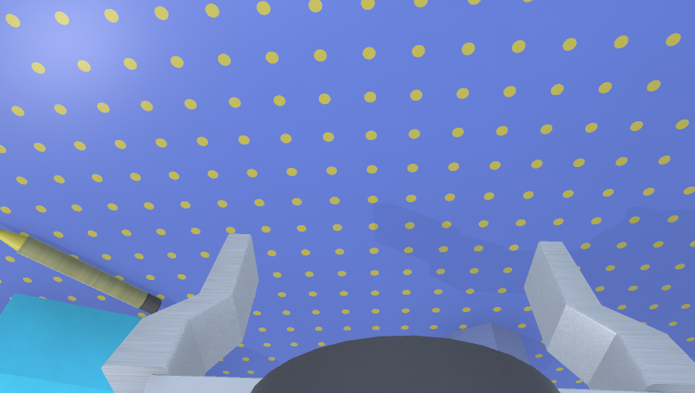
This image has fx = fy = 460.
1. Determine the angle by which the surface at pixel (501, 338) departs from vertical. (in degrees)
about 0 deg
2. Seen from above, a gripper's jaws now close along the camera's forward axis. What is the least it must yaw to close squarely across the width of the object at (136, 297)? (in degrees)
about 44 deg
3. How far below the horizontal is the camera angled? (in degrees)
about 49 deg
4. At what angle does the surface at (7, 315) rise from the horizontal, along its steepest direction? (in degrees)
about 90 deg
